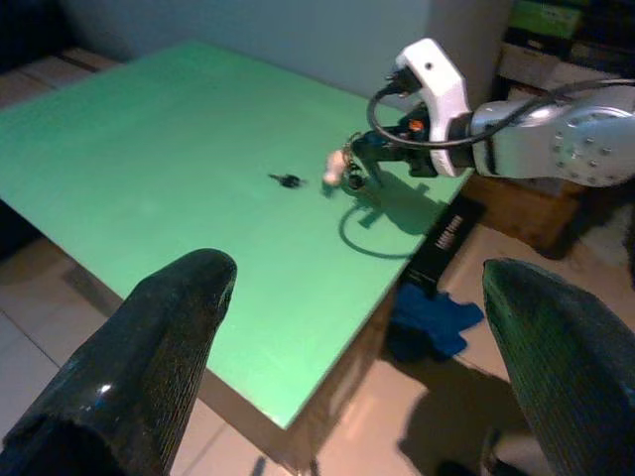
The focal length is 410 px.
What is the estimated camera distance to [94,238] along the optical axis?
1.351 ft

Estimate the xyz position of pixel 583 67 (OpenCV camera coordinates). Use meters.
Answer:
(0.552, -0.364, 0.851)

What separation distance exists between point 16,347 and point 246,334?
838 millimetres

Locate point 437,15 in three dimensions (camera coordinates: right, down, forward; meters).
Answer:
(0.145, -0.287, 0.513)

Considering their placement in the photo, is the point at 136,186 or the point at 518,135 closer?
the point at 518,135

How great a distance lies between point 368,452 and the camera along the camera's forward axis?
2.541ft

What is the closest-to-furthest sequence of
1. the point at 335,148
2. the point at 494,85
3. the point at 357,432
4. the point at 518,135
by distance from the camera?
the point at 518,135, the point at 335,148, the point at 357,432, the point at 494,85

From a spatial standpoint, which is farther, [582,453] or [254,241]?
[254,241]

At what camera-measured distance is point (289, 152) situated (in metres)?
0.519

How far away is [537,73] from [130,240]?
91.0 cm

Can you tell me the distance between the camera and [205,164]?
0.500m

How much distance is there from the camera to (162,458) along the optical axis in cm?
7.0

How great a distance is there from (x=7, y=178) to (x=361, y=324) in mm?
450

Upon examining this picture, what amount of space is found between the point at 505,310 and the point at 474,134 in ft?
0.833

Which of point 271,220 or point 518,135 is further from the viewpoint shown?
point 271,220

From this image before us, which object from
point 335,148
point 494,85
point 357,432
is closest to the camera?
point 335,148

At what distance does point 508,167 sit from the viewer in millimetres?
311

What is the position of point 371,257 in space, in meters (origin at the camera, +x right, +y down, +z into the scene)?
(0.049, 0.018, 0.409)

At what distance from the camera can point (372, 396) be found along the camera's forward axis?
836 millimetres

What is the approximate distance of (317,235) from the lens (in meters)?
0.426

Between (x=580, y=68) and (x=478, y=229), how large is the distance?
0.450 meters

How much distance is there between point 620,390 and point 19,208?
537 mm

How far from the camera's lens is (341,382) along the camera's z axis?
2.183 ft
